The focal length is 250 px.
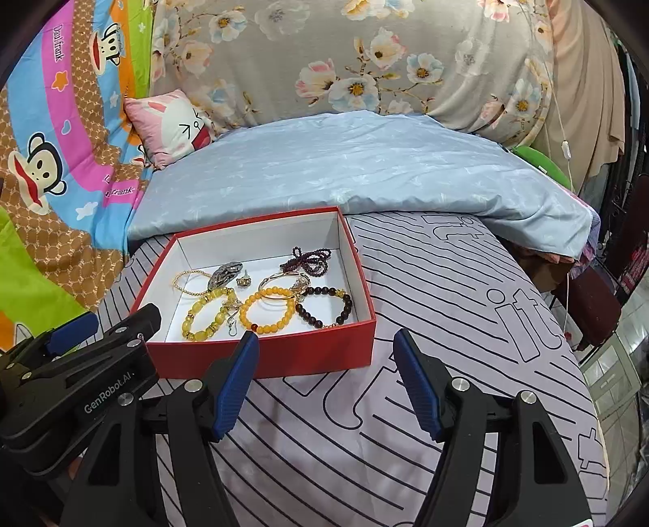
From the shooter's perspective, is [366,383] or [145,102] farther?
[145,102]

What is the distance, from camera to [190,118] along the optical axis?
31.03 inches

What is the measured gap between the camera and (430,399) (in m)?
0.069

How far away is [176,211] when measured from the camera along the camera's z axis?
0.421m

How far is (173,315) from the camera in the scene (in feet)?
0.893

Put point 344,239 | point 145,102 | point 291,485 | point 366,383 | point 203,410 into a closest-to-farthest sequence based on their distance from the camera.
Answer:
point 203,410 → point 291,485 → point 366,383 → point 344,239 → point 145,102

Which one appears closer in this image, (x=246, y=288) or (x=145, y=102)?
(x=246, y=288)

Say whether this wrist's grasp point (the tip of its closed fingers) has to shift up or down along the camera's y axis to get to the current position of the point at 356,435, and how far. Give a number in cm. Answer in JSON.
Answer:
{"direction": "down", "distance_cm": 9.2}

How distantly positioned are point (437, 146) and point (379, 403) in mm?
770

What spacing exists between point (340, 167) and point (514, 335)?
0.450 metres

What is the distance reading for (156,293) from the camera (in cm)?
24.3

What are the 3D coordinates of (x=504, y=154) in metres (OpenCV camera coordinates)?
(0.702, -0.467, 0.722)

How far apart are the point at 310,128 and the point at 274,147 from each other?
10.67 inches

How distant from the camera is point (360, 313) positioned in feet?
0.758

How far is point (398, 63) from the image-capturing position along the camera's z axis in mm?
754

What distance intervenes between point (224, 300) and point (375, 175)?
357 mm

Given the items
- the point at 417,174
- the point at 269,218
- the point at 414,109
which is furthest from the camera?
the point at 414,109

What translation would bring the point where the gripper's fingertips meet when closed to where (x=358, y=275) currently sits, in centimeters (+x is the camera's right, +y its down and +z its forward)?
(2.8, -3.4, 9.3)

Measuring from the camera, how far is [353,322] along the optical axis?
0.249 metres

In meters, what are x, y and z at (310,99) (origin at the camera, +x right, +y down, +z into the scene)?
(-0.068, -0.761, 0.915)

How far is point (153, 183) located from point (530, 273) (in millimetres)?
1060

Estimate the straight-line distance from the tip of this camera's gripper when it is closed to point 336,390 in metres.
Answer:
0.095

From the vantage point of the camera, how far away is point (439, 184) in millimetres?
433

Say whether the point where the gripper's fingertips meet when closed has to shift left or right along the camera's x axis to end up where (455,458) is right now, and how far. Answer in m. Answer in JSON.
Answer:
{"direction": "right", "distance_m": 0.032}

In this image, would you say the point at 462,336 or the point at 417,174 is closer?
the point at 462,336

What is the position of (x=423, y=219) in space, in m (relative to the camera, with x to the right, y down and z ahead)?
(0.162, -0.088, 0.391)

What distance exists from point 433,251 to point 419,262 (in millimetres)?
34
